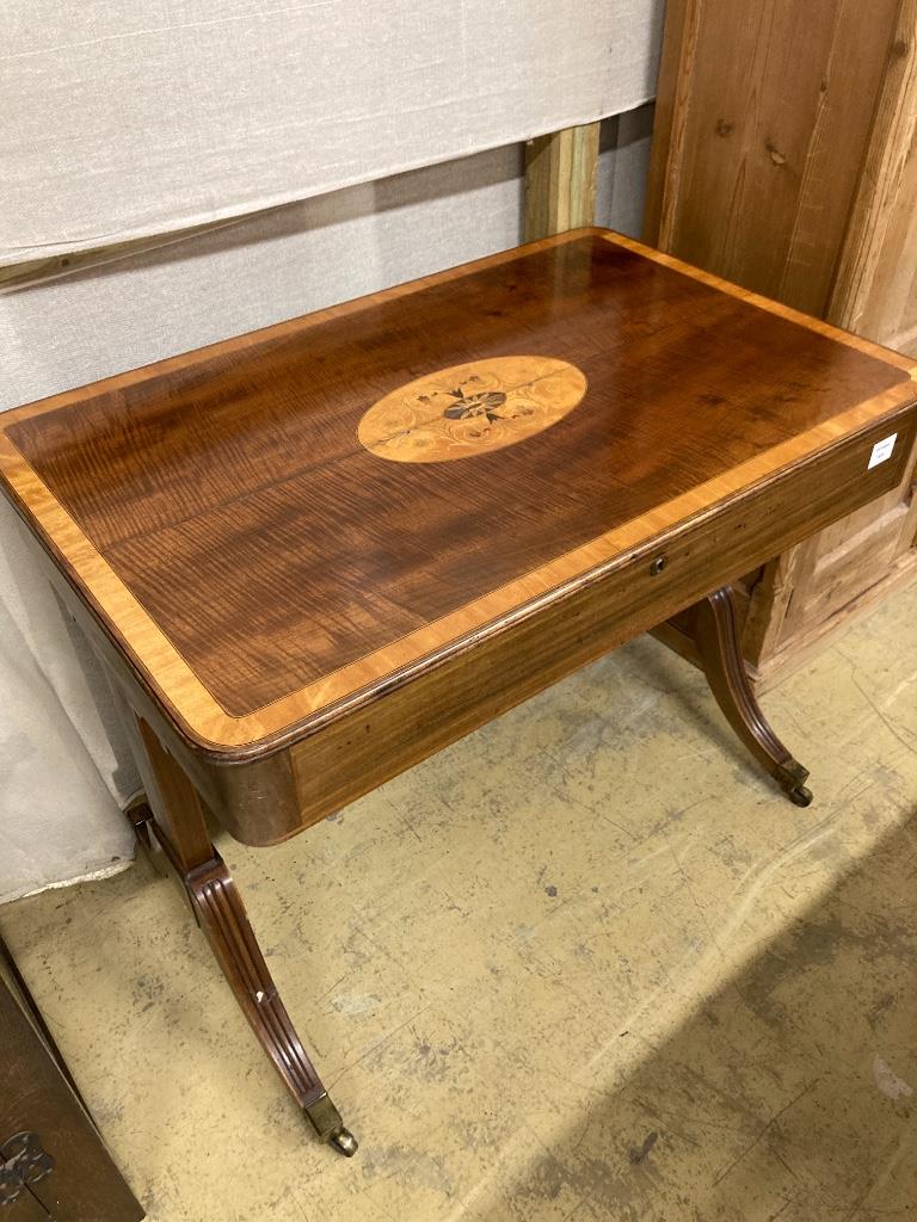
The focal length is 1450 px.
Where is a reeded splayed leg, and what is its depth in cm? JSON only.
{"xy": [232, 934], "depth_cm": 180.4}
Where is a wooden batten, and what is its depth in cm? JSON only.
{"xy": [561, 181], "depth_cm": 208.0}
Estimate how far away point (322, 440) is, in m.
1.64
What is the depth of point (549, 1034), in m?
1.93
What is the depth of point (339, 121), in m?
1.78
